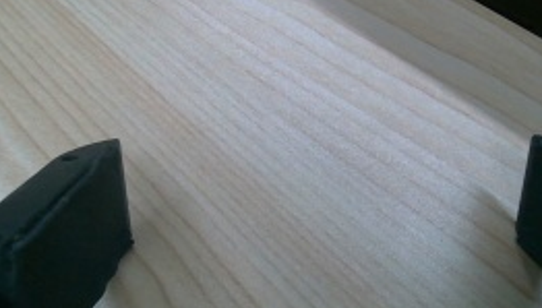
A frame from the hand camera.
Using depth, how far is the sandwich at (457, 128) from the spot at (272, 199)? Not found
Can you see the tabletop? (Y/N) Y
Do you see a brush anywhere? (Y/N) N
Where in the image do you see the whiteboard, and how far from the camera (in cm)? Whiteboard not visible
